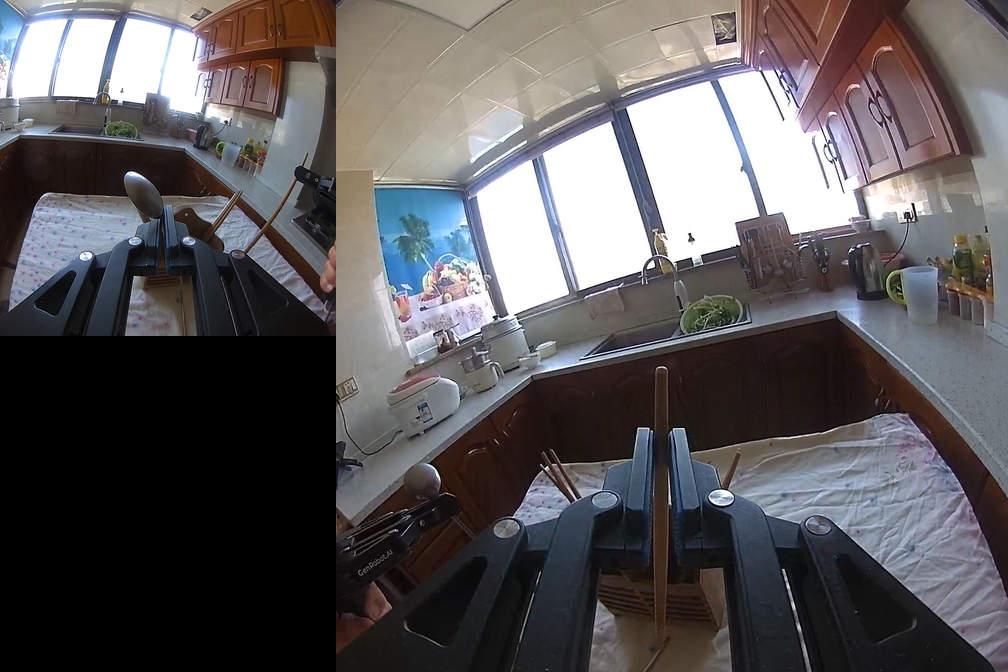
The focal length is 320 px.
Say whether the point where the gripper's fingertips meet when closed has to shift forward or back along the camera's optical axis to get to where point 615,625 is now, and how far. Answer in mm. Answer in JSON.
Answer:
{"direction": "forward", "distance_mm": 140}

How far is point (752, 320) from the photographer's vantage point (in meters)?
1.272

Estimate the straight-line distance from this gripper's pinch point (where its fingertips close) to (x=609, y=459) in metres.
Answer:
1.535

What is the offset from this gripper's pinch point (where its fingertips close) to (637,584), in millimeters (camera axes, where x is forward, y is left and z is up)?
(108, 25, -192)

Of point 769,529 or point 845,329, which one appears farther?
point 845,329

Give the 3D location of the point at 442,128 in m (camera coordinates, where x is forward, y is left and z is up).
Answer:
(1.140, 1.243, 1.190)

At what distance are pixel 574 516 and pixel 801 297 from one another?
5.066ft

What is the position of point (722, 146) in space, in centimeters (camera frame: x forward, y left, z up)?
(168.9, -31.5, 115.9)

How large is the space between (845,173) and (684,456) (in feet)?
5.109

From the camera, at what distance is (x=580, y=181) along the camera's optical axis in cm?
191.9

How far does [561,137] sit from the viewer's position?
178.9cm

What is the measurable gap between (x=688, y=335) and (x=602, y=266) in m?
0.984

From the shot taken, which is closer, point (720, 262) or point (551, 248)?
point (720, 262)

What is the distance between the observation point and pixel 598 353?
1595 mm

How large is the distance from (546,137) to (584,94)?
0.435 meters

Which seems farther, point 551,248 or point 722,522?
point 551,248

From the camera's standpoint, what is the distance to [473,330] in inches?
75.04

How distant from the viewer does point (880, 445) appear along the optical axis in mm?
440

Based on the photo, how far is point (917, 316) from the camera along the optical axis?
0.744 meters

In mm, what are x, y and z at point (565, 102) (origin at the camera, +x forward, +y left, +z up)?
(1536, 653, 1509)

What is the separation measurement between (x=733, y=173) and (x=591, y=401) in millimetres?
1516

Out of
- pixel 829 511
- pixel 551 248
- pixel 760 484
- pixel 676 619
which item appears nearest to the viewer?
pixel 676 619

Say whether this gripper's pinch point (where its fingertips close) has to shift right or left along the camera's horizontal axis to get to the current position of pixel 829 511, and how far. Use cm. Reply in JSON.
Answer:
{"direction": "right", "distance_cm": 23.5}

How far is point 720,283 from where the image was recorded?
171.2cm

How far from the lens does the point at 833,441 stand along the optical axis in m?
0.494

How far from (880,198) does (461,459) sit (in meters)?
2.349

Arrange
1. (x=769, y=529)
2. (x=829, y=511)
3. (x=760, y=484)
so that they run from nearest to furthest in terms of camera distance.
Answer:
(x=769, y=529) < (x=829, y=511) < (x=760, y=484)
